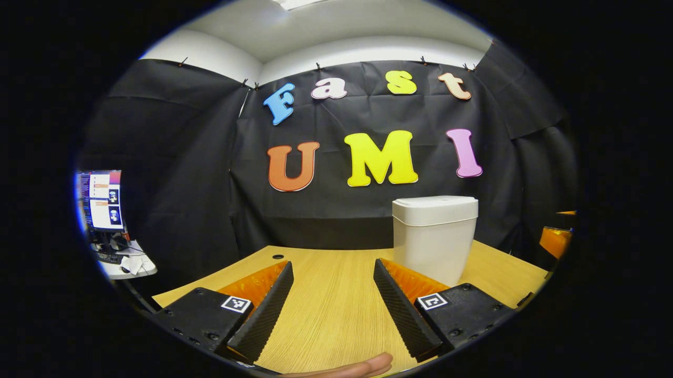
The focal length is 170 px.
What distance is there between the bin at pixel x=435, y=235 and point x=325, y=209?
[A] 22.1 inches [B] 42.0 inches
A
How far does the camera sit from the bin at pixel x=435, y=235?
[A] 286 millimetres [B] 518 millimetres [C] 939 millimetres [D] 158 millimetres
A
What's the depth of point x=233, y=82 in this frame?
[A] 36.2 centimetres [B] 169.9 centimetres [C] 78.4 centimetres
C
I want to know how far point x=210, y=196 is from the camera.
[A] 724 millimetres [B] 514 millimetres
A
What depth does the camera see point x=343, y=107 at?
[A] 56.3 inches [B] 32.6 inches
B
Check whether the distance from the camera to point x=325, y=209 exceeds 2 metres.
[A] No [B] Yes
A
